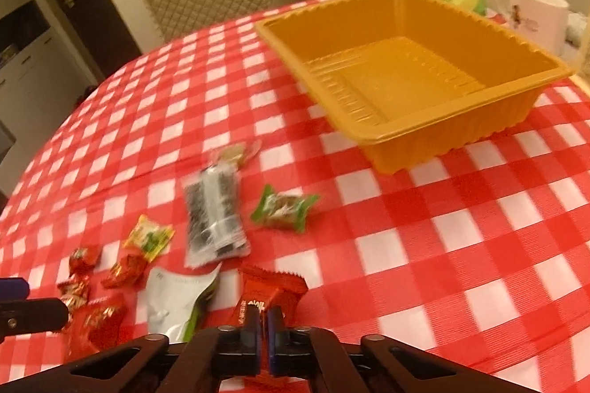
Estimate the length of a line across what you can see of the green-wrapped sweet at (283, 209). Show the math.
True size ≈ 2.7 cm
Edges: (280, 228), (287, 191)
Apparent size = √((287 − 280)² + (228 − 191)²) = 38 px
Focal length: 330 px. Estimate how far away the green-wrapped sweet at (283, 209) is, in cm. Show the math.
Distance = focal length × true size / apparent size = 330 × 2.7 / 38 = 23.4 cm
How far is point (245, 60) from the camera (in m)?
0.42
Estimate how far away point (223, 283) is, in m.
0.22
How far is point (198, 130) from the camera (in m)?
0.34
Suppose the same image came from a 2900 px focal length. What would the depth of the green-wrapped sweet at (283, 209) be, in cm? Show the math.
Distance = focal length × true size / apparent size = 2900 × 2.7 / 38 = 206.1 cm
